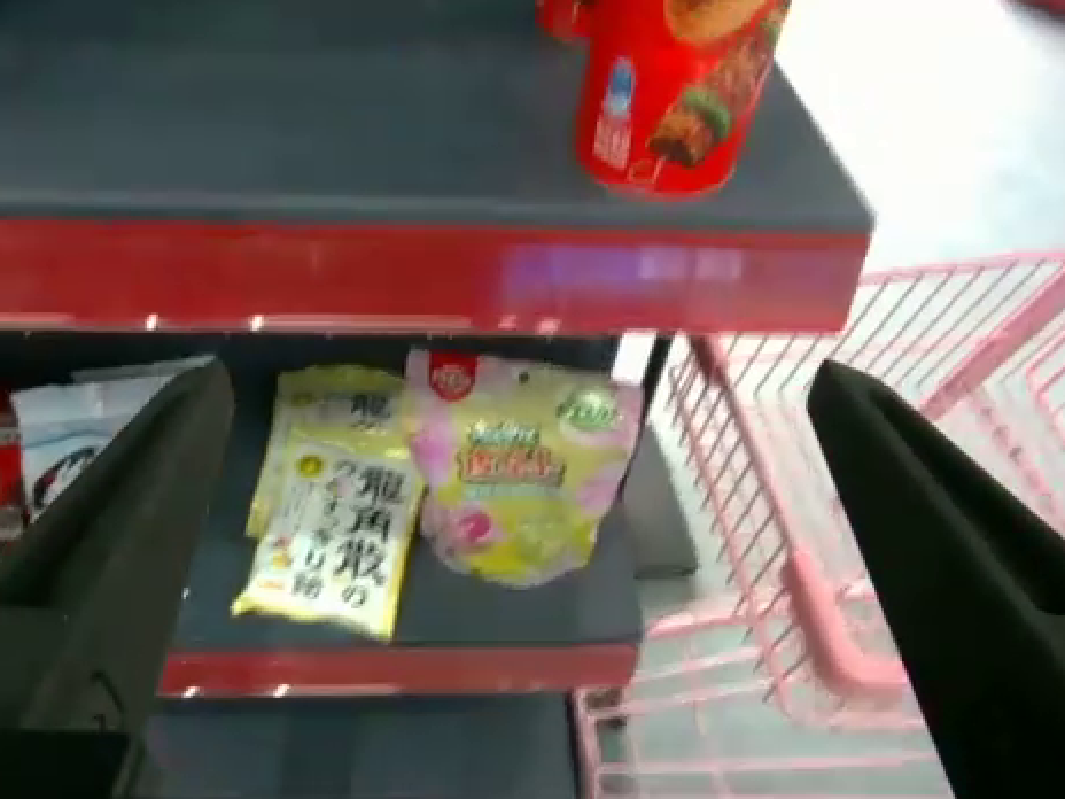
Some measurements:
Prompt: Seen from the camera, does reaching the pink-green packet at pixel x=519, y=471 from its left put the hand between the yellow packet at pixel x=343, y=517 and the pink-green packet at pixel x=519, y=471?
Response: yes

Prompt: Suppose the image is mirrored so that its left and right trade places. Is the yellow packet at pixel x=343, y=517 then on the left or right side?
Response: right

